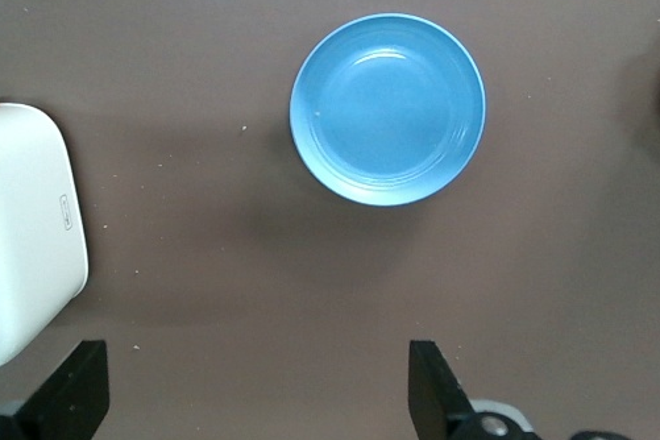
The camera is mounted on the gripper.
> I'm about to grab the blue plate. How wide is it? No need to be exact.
196 mm
